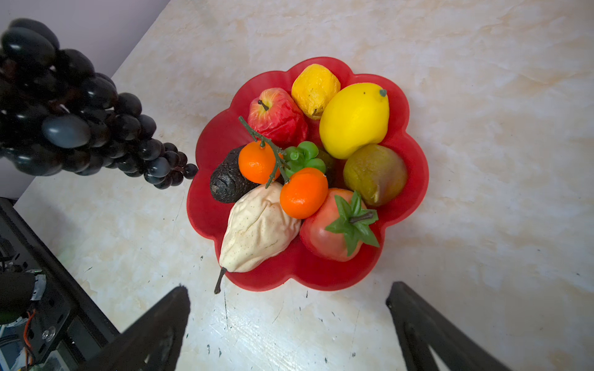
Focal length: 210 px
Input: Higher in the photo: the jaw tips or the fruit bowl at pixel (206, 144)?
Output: In the photo, the fruit bowl at pixel (206, 144) appears higher than the jaw tips.
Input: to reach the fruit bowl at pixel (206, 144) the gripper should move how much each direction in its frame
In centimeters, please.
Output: 11.2 centimetres to the left, 0.3 centimetres up and 20.0 centimetres forward, relative to the hand.
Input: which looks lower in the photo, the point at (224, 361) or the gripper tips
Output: The point at (224, 361) is lower in the photo.
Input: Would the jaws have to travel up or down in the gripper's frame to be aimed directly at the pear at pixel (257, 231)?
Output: To aim directly at the pear at pixel (257, 231), the end effector must shift, in its own frame, down.
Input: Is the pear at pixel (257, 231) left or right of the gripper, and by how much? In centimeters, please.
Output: 3.0 centimetres to the left or so.
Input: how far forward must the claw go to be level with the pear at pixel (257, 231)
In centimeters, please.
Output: Roughly 8.3 centimetres.
